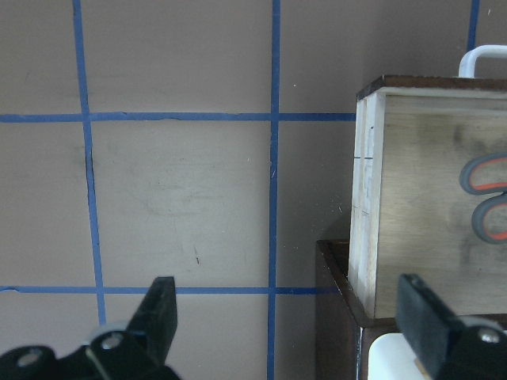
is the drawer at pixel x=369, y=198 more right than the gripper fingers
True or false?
True.
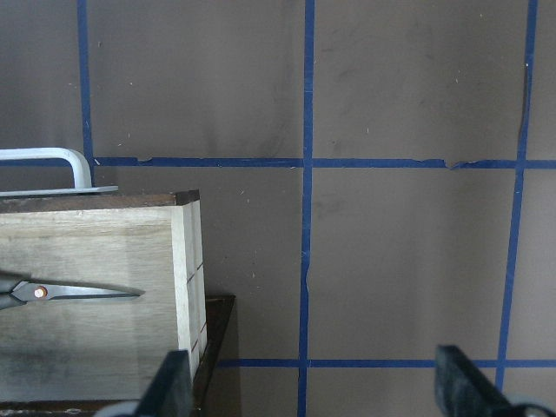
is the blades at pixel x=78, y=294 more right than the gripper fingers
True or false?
False.
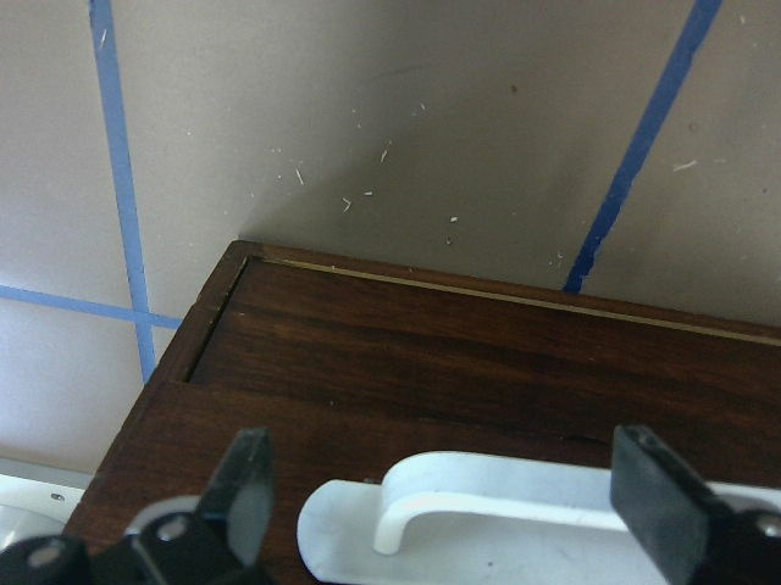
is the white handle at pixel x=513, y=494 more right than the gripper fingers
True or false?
True.
